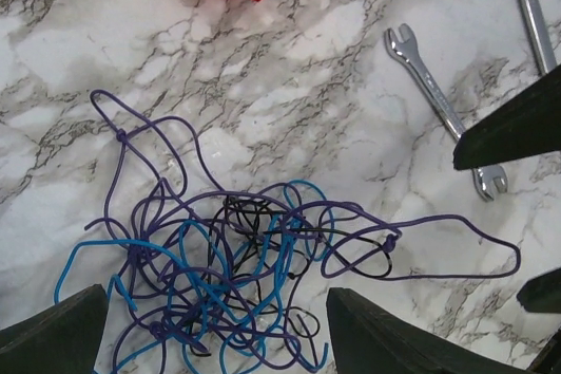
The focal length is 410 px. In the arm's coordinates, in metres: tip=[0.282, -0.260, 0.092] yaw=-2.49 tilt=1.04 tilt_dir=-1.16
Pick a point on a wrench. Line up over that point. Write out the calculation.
Wrench: pixel (490, 179)
Spot straight below the gripper: (174, 298)
Error right in the picture ≈ 0.242 m
Error up in the picture ≈ 0.088 m
Picture right, in the arm's axes = (cos(yaw), sin(yaw)) = (cos(-2.49), sin(-2.49)) = (-0.795, -0.606)
Picture up, in the arm's axes = (-sin(yaw), cos(yaw)) = (0.606, -0.795)
Move = error right × picture right + error up × picture up = 0.242 × (-0.795, -0.606) + 0.088 × (0.606, -0.795) = (-0.139, -0.217) m
Goal = tip + move = (0.282, -0.260) + (-0.139, -0.217) = (0.143, -0.477) m
Distance to move = √((-0.139)² + (-0.217)²) = 0.258 m
Lined up before moving (within 0.02 m)? 0.258 ≥ 0.02, so no
